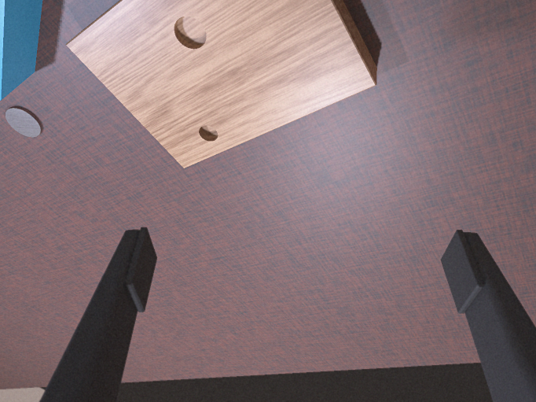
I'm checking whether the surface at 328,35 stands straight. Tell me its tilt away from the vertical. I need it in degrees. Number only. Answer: 90
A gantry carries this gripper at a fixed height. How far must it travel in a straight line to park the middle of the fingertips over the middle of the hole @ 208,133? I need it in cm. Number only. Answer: 6
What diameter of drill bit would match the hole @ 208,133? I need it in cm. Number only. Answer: 1
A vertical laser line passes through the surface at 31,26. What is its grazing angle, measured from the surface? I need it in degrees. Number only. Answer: 0
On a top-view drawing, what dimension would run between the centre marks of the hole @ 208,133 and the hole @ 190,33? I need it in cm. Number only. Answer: 5
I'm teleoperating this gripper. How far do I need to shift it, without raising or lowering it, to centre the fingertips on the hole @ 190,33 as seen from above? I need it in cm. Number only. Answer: 7
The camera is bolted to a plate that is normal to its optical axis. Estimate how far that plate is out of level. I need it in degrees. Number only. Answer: 48
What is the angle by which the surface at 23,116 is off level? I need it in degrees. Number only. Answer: 1
